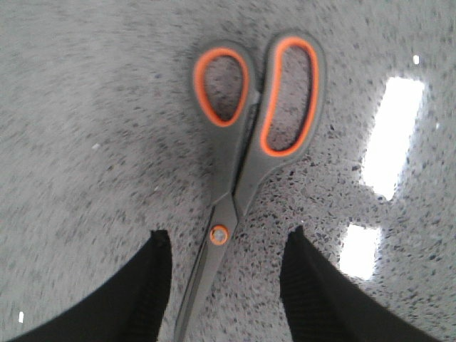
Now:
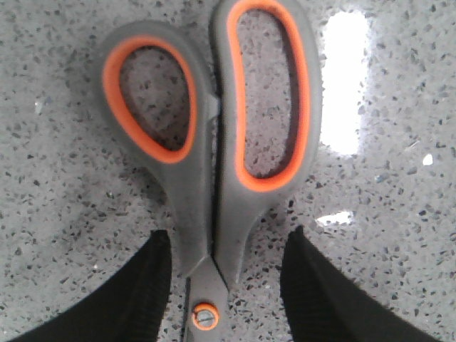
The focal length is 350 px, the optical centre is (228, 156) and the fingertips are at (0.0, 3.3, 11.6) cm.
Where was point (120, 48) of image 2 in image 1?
[209, 53]
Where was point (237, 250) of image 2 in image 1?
[249, 191]
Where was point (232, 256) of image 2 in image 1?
[245, 195]
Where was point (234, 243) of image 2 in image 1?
[248, 186]
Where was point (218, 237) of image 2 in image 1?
[239, 182]
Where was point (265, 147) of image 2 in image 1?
[282, 131]
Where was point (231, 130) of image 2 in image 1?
[263, 114]
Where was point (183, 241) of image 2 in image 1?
[216, 180]
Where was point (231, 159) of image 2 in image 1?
[258, 132]
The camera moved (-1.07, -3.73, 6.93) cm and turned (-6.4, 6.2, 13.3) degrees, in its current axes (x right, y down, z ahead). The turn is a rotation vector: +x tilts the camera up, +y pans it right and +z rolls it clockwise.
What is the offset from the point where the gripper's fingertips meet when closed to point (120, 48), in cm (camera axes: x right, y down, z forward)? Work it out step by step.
In image 1: (209, 53)
Lens distortion: small
Corrected for the turn = (209, 53) rotated by (6.4, -6.2, -13.3) degrees = (140, 19)
Shift in y = 19 - 48 = -29 px
Pixels from centre = 19 - 156 = -137 px
Depth = (focal length · move down - pixels from centre · move ahead) / shift = (350 · (-3.73) - (-137) · 6.93) / (-29) = (-1305.5 - (-949.41)) / (-29) = -356.09 / (-29) = 12.3 cm
Right of the camera = (x - centre x) · depth / focal length = (120 - 228) · 12.3 / 350 = -3.8 cm
Down from the camera = (y - centre y) · depth / focal length = (48 - 156) · 12.3 / 350 = -3.8 cm
From the fingertips = (right, down, depth) - fingertips = (-3.8, -3.8, 12.3) - (0.0, 3.3, 11.6) = (-3.8, -7.1, 0.7) cm
Would closing now pinch that exact spot? no
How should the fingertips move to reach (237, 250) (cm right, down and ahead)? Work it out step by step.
In image 1: (249, 191)
Lens distortion: small
Corrected for the turn = (249, 191) rotated by (6.4, -6.2, -13.3) degrees = (214, 151)
Shift in y = 151 - 250 = -99 px
Pixels from centre = 151 - 156 = -5 px
Depth = (focal length · move down - pixels from centre · move ahead) / shift = (350 · (-3.73) - (-5) · 6.93) / (-99) = (-1305.5 - (-34.65)) / (-99) = -1270.85 / (-99) = 12.8 cm
Right of the camera = (x - centre x) · depth / focal length = (237 - 228) · 12.8 / 350 = 0.3 cm
Down from the camera = (y - centre y) · depth / focal length = (250 - 156) · 12.8 / 350 = 3.4 cm
From the fingertips = (right, down, depth) - fingertips = (0.3, 3.4, 12.8) - (0.0, 3.3, 11.6) = (0.3, 0.1, 1.2) cm
Would closing now pinch that exact spot? maybe
